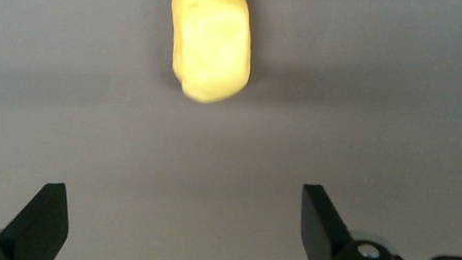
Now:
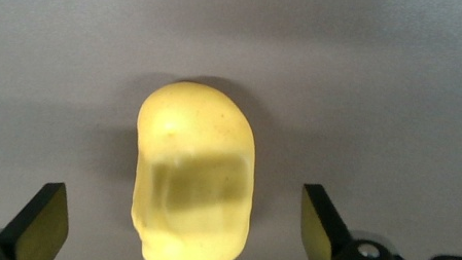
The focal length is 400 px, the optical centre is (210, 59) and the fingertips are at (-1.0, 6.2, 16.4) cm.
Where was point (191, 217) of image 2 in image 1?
[212, 57]
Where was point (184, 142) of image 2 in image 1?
[206, 9]
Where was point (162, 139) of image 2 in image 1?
[189, 7]
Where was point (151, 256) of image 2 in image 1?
[188, 85]
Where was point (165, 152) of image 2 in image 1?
[192, 16]
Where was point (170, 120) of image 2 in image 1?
out of view
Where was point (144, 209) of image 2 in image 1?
[181, 54]
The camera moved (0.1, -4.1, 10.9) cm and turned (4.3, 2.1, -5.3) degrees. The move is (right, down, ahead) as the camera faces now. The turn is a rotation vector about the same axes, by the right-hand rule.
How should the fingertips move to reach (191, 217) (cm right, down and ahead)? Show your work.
In image 1: (212, 57)
Lens distortion: small
Without the rotation = (212, 57) rotated by (-4.3, -2.1, 5.3) degrees = (196, 87)
Shift in y = 87 − 217 = -130 px
Pixels from centre = 87 − 59 = 28 px
Depth = (focal length × move down − pixels from centre × move ahead) ÷ shift = (400 × (-4.1) − 28 × 10.9) ÷ (-130) = (-1640 − 305.2) ÷ (-130) = -1945.2 ÷ (-130) = 15.0 cm
Right of the camera = (x − centre x) × depth ÷ focal length = (191 − 210) × 15.0 ÷ 400 = -0.7 cm
Down from the camera = (y − centre y) × depth ÷ focal length = (217 − 59) × 15.0 ÷ 400 = 5.9 cm
From the fingertips = (right, down, depth) − fingertips = (-0.7, 5.9, 15.0) − (-1.0, 6.2, 16.4) = (0.3, -0.3, -1.4) cm
Between the fingers? yes
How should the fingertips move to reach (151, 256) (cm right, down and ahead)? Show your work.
In image 1: (188, 85)
Lens distortion: small
Without the rotation = (188, 85) rotated by (-4.3, -2.1, 5.3) degrees = (169, 113)
Shift in y = 113 − 256 = -143 px
Pixels from centre = 113 − 59 = 54 px
Depth = (focal length × move down − pixels from centre × move ahead) ÷ shift = (400 × (-4.1) − 54 × 10.9) ÷ (-143) = (-1640 − 588.6) ÷ (-143) = -2228.6 ÷ (-143) = 15.6 cm
Right of the camera = (x − centre x) × depth ÷ focal length = (151 − 210) × 15.6 ÷ 400 = -2.3 cm
Down from the camera = (y − centre y) × depth ÷ focal length = (256 − 59) × 15.6 ÷ 400 = 7.7 cm
From the fingertips = (right, down, depth) − fingertips = (-2.3, 7.7, 15.6) − (-1.0, 6.2, 16.4) = (-1.3, 1.5, -0.8) cm
Between the fingers? maybe
